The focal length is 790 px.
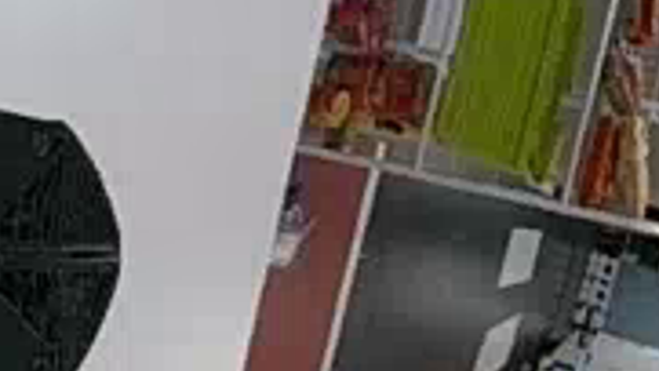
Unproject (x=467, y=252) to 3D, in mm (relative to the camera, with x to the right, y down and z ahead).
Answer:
(900, 441, 5044)

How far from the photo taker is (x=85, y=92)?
394 mm

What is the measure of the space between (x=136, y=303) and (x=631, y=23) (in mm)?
1186

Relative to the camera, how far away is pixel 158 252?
1.574 ft

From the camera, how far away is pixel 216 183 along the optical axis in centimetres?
52.3

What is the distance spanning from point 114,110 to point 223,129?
107 millimetres

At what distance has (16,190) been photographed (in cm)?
16.4

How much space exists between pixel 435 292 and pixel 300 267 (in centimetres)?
185.8

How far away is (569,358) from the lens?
33.787ft

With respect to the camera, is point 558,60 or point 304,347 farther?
point 304,347

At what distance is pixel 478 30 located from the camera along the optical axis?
4.796ft

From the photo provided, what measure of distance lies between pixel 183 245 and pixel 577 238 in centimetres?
1007.1

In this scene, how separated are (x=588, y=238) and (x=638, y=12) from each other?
10104mm

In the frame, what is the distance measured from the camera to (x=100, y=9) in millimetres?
391

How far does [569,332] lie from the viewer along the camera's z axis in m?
11.20

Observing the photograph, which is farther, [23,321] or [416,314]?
[416,314]

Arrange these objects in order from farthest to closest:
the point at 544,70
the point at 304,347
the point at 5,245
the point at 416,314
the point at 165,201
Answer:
the point at 416,314 > the point at 304,347 > the point at 544,70 > the point at 165,201 > the point at 5,245

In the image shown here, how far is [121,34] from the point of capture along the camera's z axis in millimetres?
409

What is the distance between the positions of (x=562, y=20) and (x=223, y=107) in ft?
3.43

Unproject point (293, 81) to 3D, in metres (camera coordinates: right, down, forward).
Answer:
(-0.025, -0.074, 0.587)

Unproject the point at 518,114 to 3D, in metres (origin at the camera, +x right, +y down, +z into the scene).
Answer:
(0.339, -0.125, 1.403)

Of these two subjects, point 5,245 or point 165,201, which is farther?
point 165,201

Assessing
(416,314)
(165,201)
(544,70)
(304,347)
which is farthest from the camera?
(416,314)
